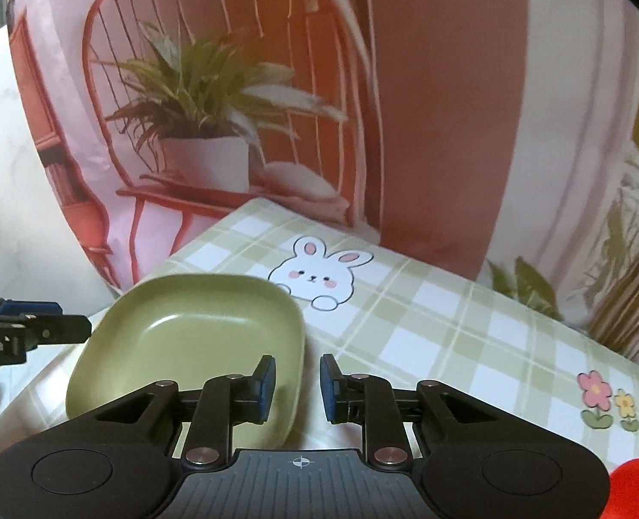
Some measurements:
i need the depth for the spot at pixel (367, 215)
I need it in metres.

~0.339 metres

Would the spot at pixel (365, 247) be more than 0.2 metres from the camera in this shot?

Yes

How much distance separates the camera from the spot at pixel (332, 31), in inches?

~8.1 inches

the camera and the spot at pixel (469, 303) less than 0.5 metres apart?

Yes

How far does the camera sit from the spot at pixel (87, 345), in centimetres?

~15.5 centimetres

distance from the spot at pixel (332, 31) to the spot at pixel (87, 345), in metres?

~0.283 metres

